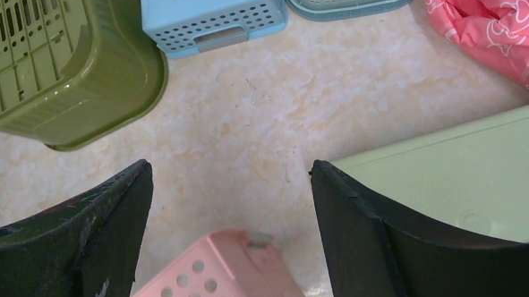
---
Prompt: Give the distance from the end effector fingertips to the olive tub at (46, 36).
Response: Approximately 435 millimetres

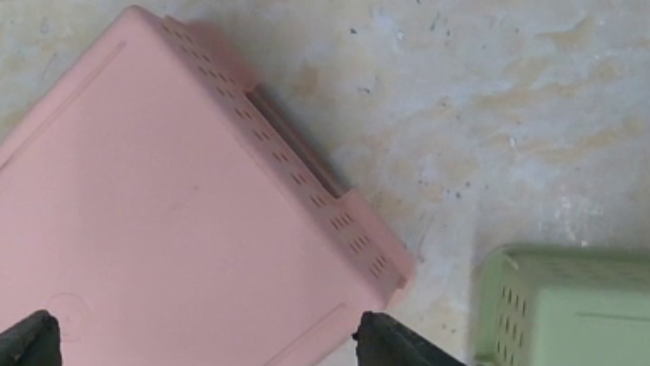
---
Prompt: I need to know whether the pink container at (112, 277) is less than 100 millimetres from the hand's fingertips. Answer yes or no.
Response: No

